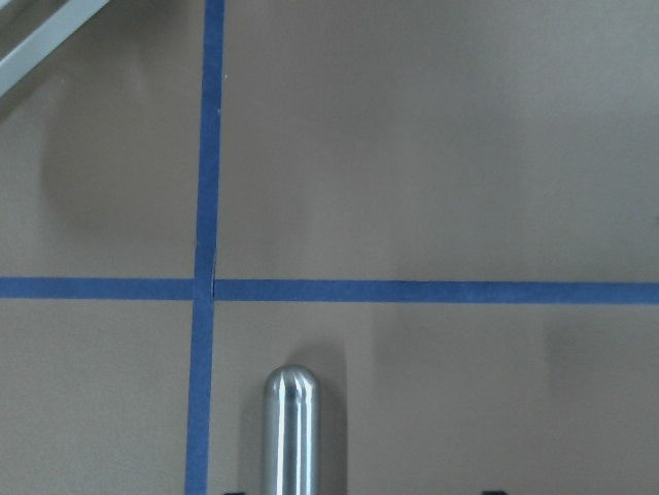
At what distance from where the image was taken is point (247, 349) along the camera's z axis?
8.49 inches

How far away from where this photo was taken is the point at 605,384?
0.684ft

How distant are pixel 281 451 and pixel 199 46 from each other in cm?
19.1

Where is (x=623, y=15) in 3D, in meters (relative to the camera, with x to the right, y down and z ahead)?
(0.139, -0.111, 0.225)

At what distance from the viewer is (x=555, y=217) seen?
217 mm

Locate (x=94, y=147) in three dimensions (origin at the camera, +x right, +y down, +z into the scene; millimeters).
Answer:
(-112, -49, 228)

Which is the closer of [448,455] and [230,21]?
[448,455]

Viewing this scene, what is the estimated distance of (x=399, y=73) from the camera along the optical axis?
0.226 metres

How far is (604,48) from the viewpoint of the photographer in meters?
0.224

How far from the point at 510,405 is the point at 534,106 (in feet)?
0.446

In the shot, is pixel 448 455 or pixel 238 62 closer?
pixel 448 455

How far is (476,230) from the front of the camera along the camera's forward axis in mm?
217

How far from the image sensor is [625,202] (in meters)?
0.216

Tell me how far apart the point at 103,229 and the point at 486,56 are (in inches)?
7.77

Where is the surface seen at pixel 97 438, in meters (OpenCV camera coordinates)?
(-0.104, 0.084, 0.214)

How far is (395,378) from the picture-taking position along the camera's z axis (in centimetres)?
21.2

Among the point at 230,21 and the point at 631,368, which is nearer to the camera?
the point at 631,368

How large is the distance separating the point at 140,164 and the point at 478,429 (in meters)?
0.195

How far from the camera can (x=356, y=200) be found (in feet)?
0.724

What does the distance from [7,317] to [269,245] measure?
12.6 centimetres

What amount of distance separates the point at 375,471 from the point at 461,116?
165mm
